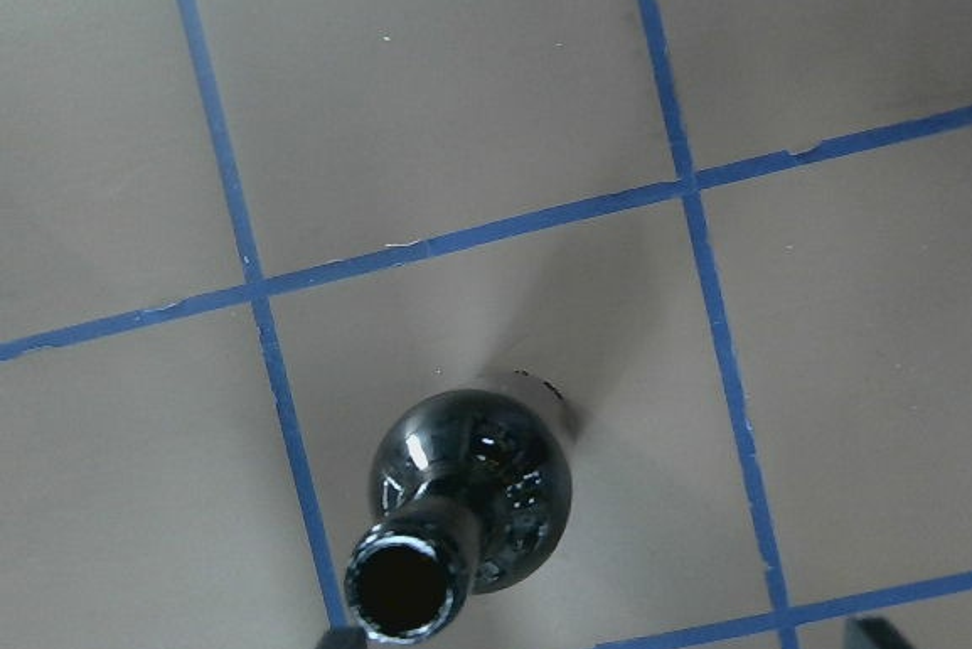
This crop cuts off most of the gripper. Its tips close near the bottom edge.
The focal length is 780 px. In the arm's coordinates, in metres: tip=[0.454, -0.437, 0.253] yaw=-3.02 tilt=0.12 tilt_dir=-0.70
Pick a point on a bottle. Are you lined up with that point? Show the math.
Bottle: at (469, 472)
Where the gripper would land: (606, 455)
Gap right in the image ~ -0.044 m
Gap up in the image ~ 0.019 m, after correcting for the viewing angle (in raw pixels, the point is below the landing spot)
Image right, in the arm's axes = (cos(yaw), sin(yaw)) = (cos(-3.02), sin(-3.02)) = (-0.993, -0.121)
Image up, in the arm's axes = (-sin(yaw), cos(yaw)) = (0.121, -0.993)
Move = gap right * image right + gap up * image up = -0.044 * (-0.993, -0.121) + 0.019 * (0.121, -0.993) = (0.046, -0.014) m
Goal = tip + move = (0.454, -0.437) + (0.046, -0.014) = (0.500, -0.451) m
Length of the move = sqrt(0.046**2 + (-0.014)**2) = 0.048 m
Lined up (within 0.02 m)? 0.048 >= 0.02, so no
